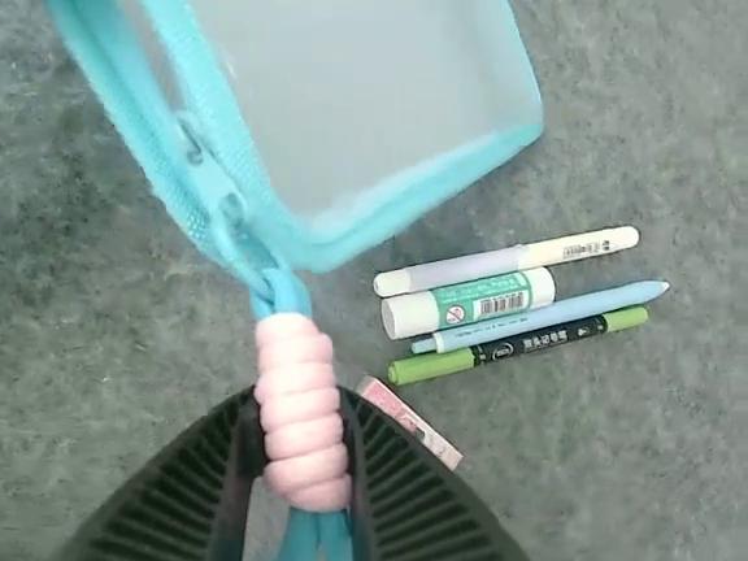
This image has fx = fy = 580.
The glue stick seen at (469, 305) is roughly 0.019 metres across.
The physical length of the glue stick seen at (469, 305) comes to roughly 0.085 metres.
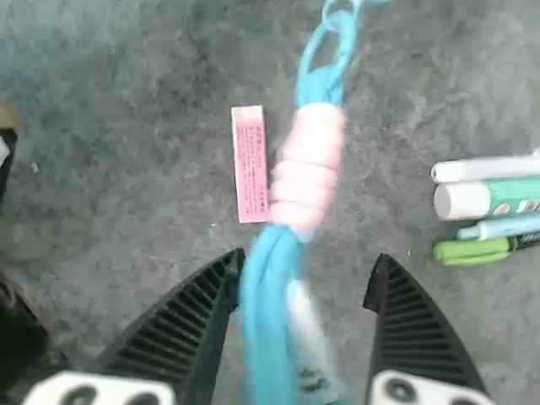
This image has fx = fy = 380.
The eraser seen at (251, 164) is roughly 0.016 metres across.
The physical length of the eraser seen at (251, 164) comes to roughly 0.059 metres.
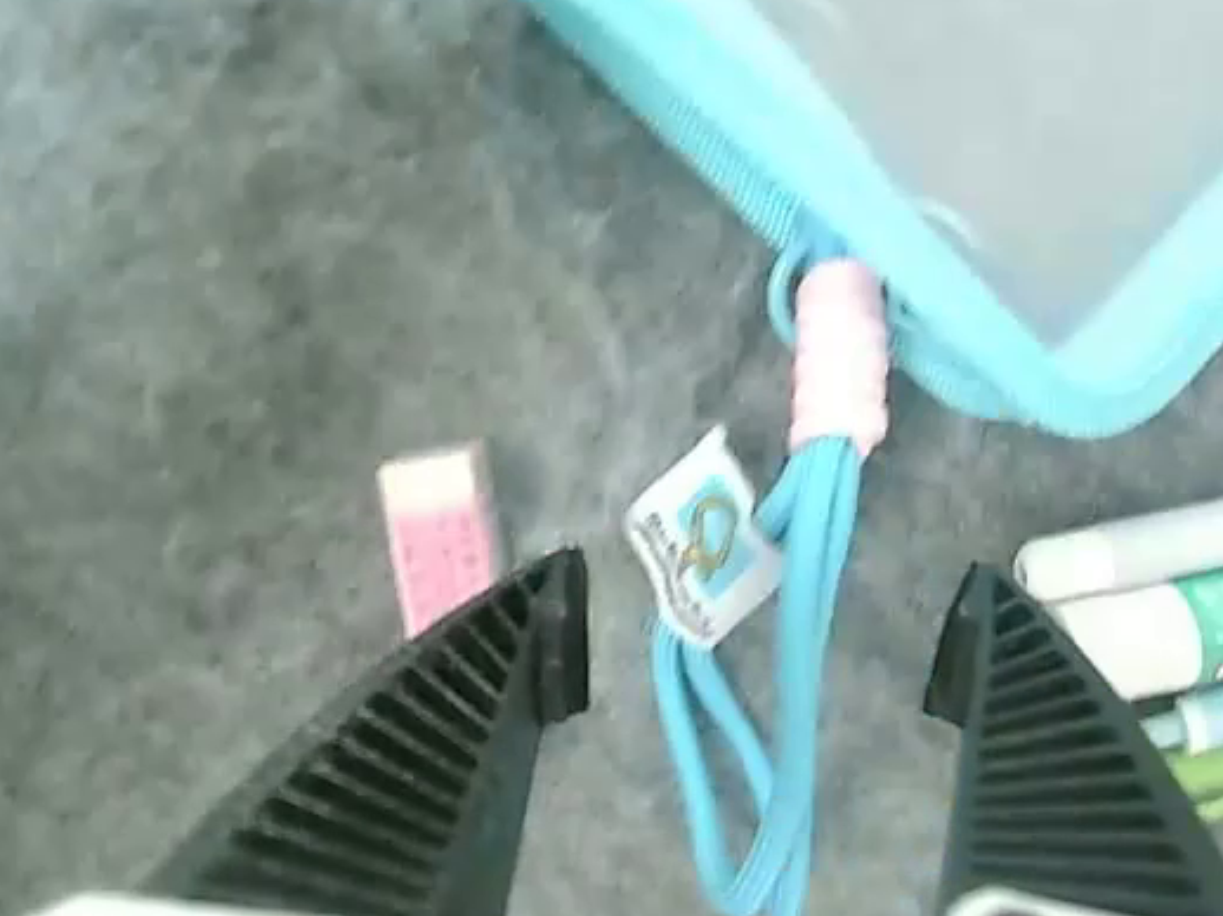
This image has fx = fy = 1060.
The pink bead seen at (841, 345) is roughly 0.016 metres across.
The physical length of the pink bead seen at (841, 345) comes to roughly 0.030 metres.
